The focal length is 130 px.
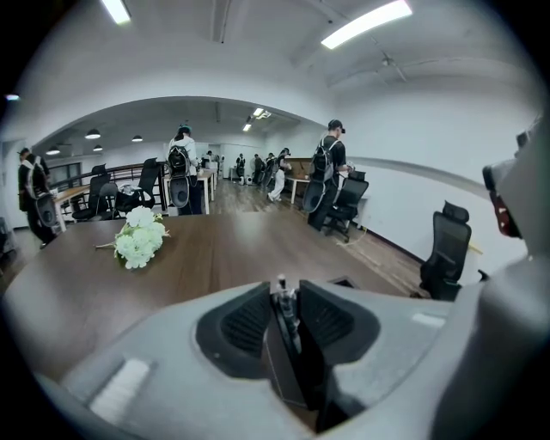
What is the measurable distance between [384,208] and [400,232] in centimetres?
53.3

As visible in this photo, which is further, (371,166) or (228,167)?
(228,167)

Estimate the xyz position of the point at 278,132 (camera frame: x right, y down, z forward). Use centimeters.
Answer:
(-2.7, -370.4, 500.7)

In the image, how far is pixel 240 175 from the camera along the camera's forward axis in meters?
5.412

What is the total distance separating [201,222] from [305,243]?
1.351ft

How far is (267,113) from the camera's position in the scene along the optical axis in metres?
3.497

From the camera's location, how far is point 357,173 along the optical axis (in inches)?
76.15

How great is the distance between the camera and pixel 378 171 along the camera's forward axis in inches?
81.39

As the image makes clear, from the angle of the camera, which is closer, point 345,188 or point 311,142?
point 345,188

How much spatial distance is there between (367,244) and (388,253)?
0.406 m

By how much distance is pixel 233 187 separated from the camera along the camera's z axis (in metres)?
4.851

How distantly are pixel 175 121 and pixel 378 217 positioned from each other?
6.843 meters

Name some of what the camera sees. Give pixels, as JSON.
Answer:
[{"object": "pen", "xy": [281, 288]}, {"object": "dark holder", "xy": [296, 364]}]

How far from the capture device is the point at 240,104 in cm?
186.5

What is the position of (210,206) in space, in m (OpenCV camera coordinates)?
(-1.555, -0.264, 2.701)

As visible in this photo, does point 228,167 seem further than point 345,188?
Yes

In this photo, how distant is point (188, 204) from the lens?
5.983ft

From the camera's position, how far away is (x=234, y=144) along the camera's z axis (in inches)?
190.61
